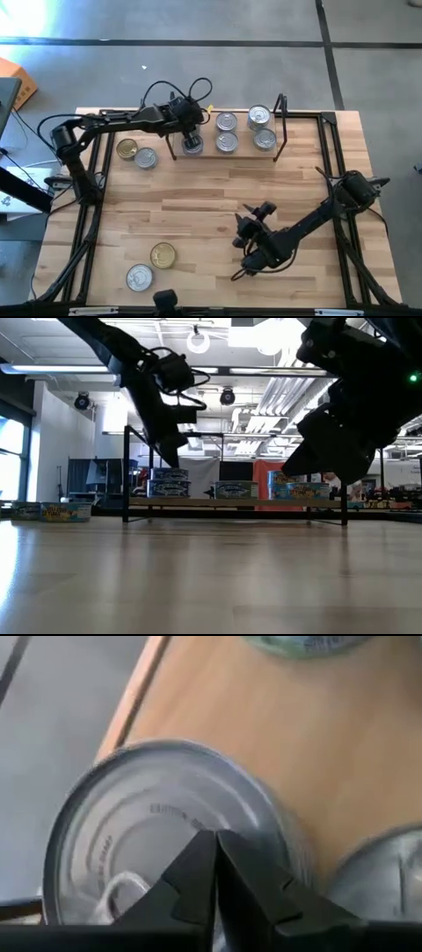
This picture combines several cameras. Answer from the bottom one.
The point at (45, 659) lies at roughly 151.1 cm from the camera.
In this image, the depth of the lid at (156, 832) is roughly 11.8 cm.
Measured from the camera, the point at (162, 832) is 11.7 cm away.
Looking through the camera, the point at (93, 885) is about 12.1 cm away.
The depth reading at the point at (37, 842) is 138.9 cm.
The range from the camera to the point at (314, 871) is 15.6 cm.
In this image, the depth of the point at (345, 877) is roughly 12.5 cm.
